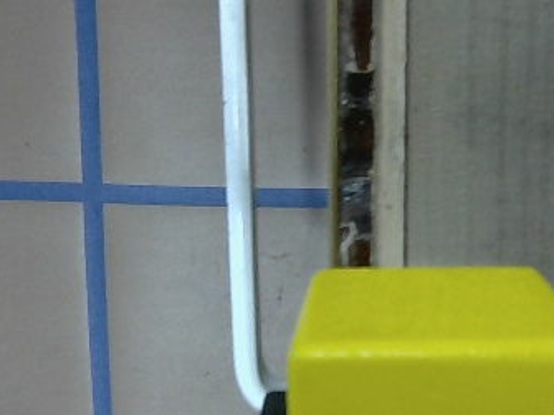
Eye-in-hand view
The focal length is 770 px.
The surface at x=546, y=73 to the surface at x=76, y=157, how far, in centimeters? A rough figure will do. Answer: 25 centimeters
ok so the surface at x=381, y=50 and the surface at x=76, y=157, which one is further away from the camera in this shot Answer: the surface at x=76, y=157
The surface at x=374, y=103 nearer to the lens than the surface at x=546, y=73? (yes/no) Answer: yes
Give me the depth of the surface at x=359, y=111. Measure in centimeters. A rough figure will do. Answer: 21 centimeters
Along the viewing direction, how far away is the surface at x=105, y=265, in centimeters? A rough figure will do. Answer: 42 centimeters
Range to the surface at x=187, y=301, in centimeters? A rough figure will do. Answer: 42 centimeters
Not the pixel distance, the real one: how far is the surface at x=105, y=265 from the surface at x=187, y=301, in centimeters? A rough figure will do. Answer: 5 centimeters
